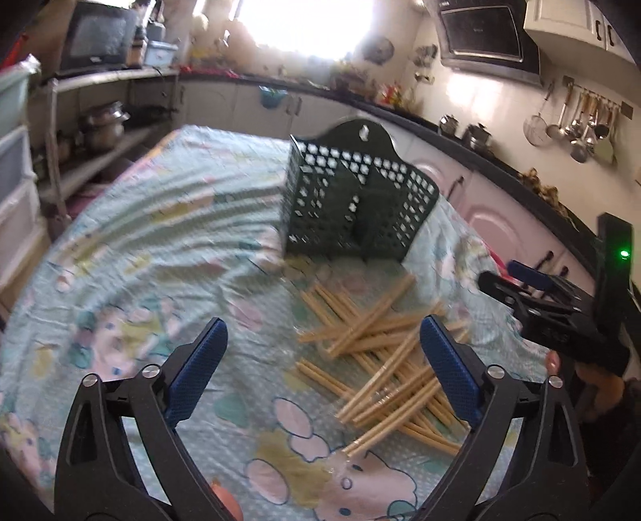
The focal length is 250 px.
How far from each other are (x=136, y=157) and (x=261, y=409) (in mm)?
1425

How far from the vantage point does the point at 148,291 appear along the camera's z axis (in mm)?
189

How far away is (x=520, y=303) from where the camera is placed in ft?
0.441

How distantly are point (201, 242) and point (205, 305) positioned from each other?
0.298 ft

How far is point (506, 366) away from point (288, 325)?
10.85 inches

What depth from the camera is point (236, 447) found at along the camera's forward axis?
0.389 feet

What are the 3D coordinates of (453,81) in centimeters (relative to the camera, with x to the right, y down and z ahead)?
(95.3, -124.2, 124.3)

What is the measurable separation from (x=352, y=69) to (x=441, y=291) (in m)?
2.167

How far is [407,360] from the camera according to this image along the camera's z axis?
21.0cm

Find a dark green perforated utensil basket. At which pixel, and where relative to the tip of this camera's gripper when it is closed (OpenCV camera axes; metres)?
(357,204), offset (0.040, -0.089, 0.131)

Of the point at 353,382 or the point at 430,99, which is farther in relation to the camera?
the point at 430,99

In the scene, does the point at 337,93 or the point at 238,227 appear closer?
the point at 238,227

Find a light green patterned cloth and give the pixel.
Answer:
[152, 241]

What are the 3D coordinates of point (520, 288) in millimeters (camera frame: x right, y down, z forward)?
(159, 26, 147)

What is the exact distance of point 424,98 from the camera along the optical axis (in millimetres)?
1570

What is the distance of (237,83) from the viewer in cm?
126.2

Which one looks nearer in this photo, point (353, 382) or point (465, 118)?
point (353, 382)

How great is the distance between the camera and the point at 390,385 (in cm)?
18.2

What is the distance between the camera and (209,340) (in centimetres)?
8.7
